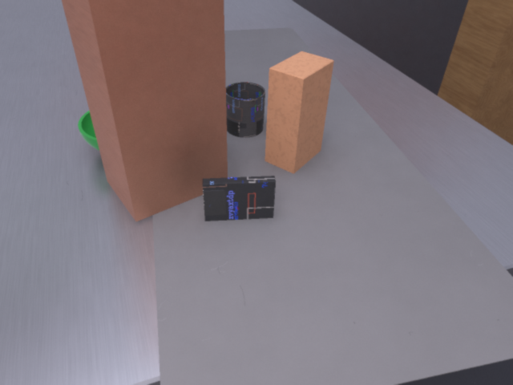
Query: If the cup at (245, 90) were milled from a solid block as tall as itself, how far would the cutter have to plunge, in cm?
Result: 3.9 cm
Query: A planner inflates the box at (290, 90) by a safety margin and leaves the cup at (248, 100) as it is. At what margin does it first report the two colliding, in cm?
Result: 3.7 cm
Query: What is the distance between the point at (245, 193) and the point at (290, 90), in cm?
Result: 10.3 cm
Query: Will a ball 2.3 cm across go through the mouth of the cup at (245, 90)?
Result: Yes
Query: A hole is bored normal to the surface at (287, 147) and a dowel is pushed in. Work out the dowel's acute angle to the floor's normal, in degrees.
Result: 90°
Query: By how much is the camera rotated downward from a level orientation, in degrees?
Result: 39°
